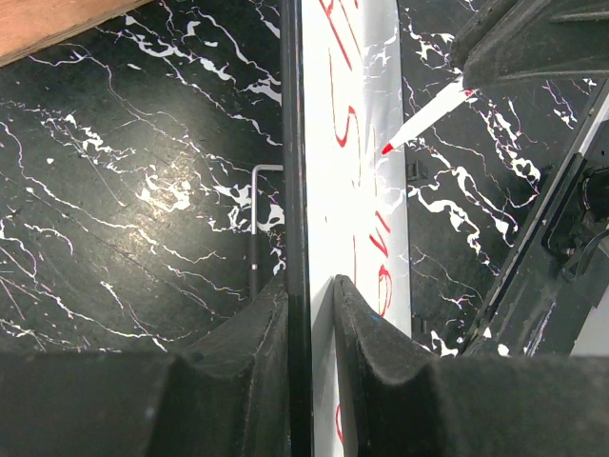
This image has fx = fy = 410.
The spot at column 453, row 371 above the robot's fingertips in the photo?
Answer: no
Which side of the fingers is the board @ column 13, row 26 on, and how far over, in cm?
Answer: 22 centimeters to the left
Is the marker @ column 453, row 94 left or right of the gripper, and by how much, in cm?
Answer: 6 centimeters to the right
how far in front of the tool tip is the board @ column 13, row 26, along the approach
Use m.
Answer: 0.23 meters
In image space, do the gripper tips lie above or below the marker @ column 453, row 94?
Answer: below
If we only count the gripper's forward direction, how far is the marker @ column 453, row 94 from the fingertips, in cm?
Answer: 7 centimeters
